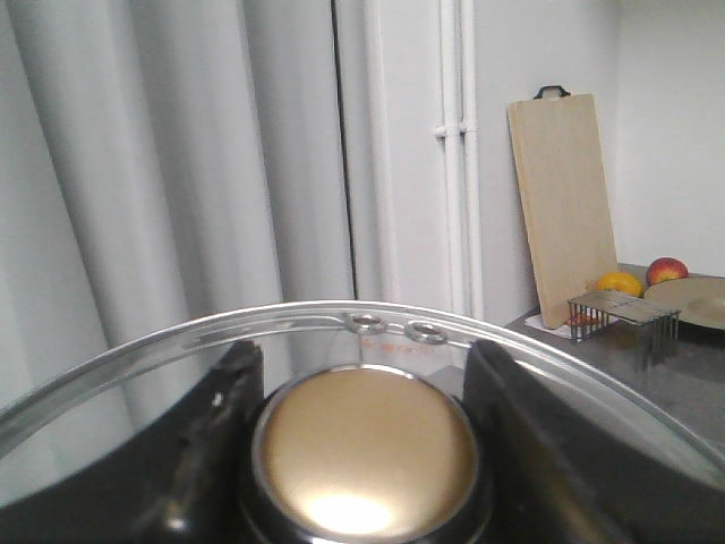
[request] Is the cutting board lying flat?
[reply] No, it's upright.
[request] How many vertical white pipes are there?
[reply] Two.
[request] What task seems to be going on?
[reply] Handling a glass lid by its knob.
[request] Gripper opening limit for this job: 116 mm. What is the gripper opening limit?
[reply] 116 mm.
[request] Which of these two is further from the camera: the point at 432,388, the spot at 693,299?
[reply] spot at 693,299
